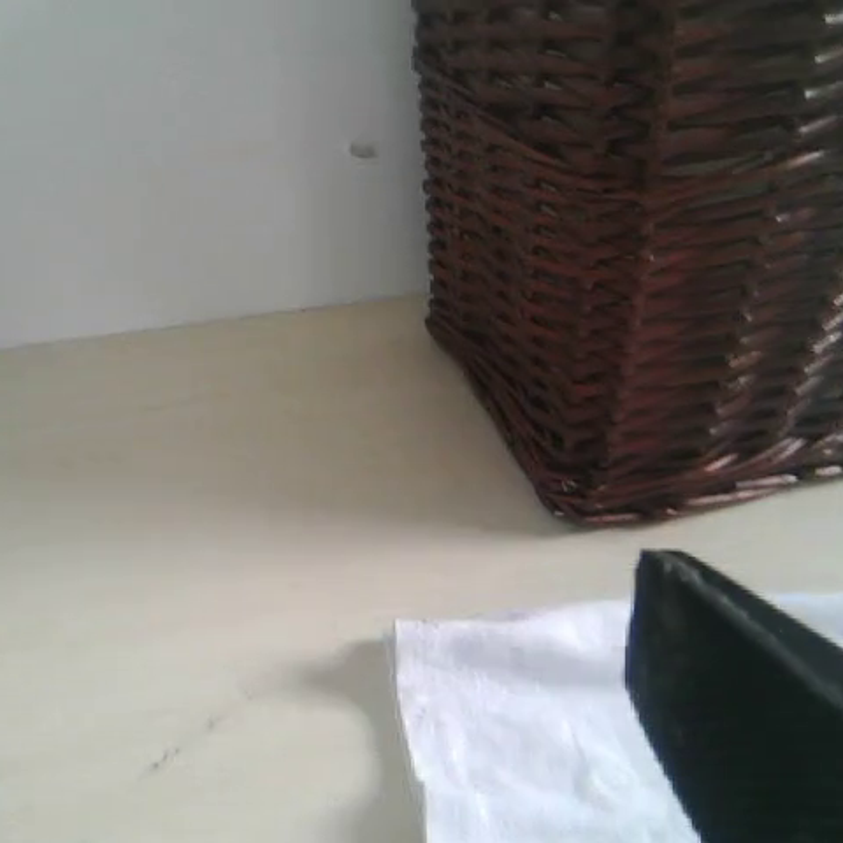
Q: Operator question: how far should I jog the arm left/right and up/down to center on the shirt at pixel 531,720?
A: right: 9.7 cm, down: 19.4 cm
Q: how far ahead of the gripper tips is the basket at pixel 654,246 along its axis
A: approx. 25.4 cm
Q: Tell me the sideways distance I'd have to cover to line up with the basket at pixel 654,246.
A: right: 14.4 cm
